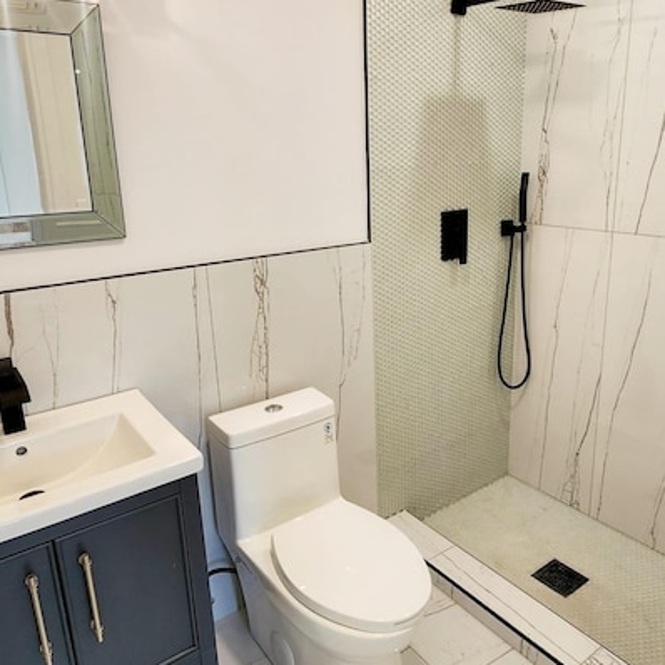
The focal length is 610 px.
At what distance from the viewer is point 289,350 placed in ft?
6.99

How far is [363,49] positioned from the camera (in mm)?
2023

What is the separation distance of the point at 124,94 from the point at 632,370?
6.64 ft

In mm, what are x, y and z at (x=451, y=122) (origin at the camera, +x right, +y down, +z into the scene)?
(464, -812, 2282)

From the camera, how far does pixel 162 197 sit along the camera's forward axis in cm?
178

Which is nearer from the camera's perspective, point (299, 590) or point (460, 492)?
point (299, 590)

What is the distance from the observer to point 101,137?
1637 mm

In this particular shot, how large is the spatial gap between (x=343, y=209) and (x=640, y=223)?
3.60 ft

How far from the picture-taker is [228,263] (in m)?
1.93

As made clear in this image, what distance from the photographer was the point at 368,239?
7.23ft

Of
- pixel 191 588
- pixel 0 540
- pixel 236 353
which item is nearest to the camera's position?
pixel 0 540

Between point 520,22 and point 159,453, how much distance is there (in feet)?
7.01

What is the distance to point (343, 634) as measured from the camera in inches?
62.3

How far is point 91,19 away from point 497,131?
157 cm

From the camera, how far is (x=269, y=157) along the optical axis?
1.93 metres

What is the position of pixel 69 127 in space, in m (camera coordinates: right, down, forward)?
(-0.69, -0.54, 1.60)

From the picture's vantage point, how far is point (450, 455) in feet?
8.82

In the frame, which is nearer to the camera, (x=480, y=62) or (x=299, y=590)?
(x=299, y=590)

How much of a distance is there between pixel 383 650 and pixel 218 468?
0.73 m

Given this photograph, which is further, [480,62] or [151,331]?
[480,62]

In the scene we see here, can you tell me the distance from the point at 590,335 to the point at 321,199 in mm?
1248

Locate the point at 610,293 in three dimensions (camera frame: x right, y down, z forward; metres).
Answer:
(1.09, -0.16, 2.32)

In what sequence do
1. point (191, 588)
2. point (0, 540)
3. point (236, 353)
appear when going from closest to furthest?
point (0, 540) → point (191, 588) → point (236, 353)
